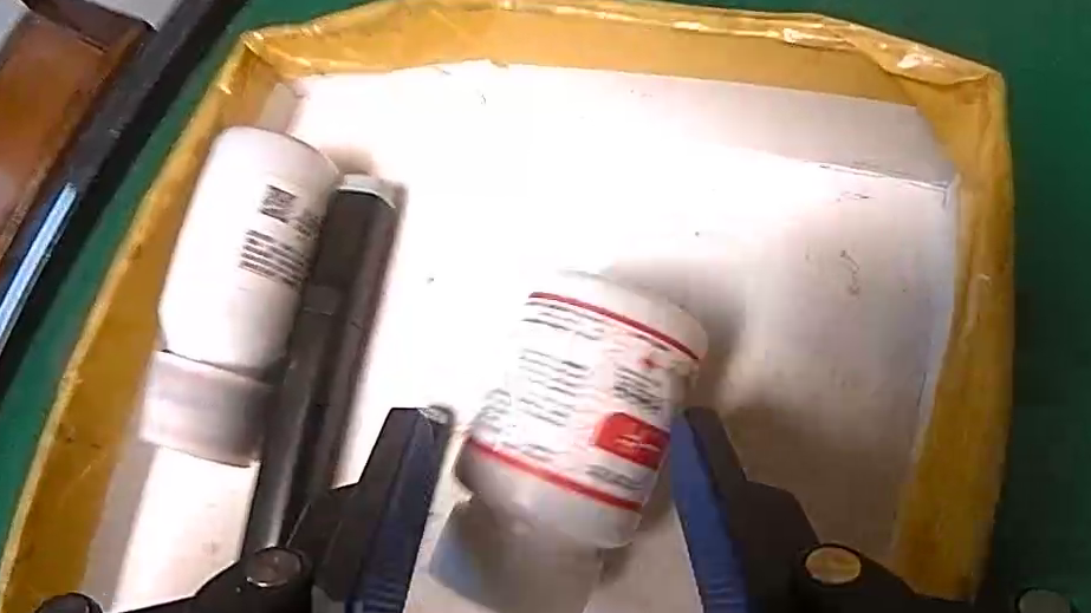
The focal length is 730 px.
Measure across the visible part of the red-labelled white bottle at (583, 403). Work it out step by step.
Physical size ≈ 4.3 cm
Edge pixels: (529, 534), (631, 289)
Apparent size = √((631 − 529)² + (534 − 289)²) = 265 px
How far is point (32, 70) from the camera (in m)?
0.755
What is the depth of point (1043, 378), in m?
0.127
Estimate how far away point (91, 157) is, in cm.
22.1
